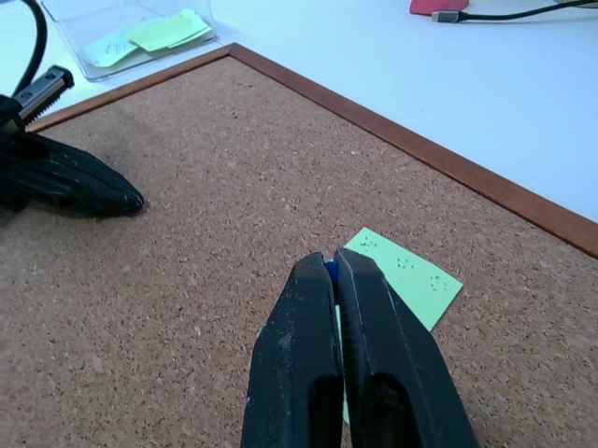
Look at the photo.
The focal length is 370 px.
**Relative to the camera, is point [502, 16] nearer than point [118, 151]? Reply YES or NO.**
NO

**Given 0.64 m, is point [294, 76] nearer the camera than that? Reply YES or NO.**
YES

**camera-to-point [271, 133] minus camera-to-point [275, 255]? I need it in metres.**
0.070

**please estimate depth for point [229, 288]
I need it in metres.**
0.164

**I want to know how far point [515, 291] is from the camera. I need it in metres.**
0.151

